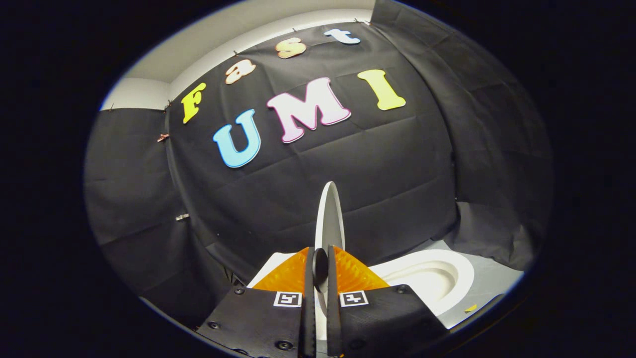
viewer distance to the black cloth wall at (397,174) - 0.715m
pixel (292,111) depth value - 0.724m
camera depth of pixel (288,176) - 0.774m
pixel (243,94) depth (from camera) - 0.746m
